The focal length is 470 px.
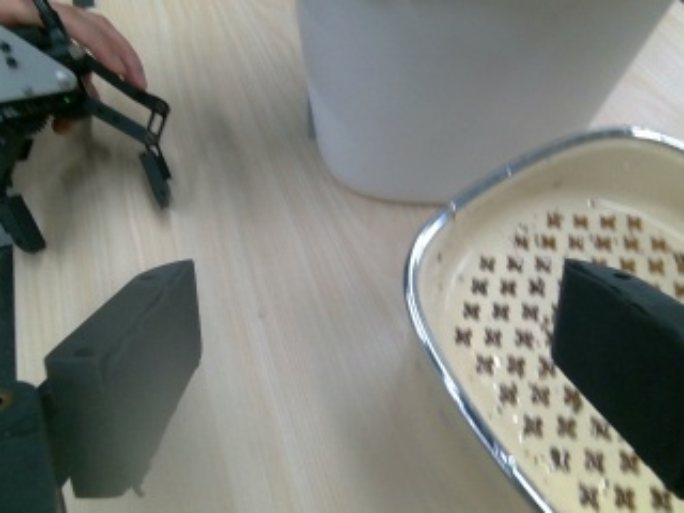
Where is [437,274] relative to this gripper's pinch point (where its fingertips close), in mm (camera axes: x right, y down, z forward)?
(29, 0, 63)

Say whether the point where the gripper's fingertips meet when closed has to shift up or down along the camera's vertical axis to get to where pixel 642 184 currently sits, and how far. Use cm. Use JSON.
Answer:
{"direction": "up", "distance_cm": 3.6}

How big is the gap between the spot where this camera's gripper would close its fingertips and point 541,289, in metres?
0.102

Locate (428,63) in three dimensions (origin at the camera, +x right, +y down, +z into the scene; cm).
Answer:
(4.1, -9.1, 21.8)

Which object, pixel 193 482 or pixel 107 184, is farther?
pixel 107 184

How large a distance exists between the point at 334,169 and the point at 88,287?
0.603 feet

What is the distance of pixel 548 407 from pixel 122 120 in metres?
0.292

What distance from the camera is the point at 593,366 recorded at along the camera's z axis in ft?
0.286

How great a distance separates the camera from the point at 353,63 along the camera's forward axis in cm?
23.1

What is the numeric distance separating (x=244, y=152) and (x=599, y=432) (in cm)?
29.2

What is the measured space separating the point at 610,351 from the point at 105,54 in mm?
318

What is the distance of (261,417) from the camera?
26.2 centimetres

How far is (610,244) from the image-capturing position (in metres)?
0.193

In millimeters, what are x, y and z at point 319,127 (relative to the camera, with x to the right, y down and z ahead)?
(-15, -86, 308)

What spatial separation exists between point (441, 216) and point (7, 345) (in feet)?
1.174

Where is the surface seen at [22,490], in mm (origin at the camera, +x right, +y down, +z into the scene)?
(-34, 25, 48)

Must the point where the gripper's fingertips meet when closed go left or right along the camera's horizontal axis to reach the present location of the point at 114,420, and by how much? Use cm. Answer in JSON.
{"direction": "left", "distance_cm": 3.9}

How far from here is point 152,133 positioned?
30.7 cm

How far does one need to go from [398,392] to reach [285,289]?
0.095m

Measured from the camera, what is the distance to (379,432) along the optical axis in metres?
0.256

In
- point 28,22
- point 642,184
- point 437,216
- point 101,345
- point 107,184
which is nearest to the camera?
point 101,345

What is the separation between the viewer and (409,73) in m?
0.225

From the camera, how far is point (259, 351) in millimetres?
280

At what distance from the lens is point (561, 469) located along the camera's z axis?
15.3cm

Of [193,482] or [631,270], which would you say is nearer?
[631,270]

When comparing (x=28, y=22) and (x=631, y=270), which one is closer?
(x=631, y=270)

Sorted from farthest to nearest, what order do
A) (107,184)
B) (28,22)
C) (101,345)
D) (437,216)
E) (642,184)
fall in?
(107,184) > (28,22) > (642,184) > (437,216) > (101,345)
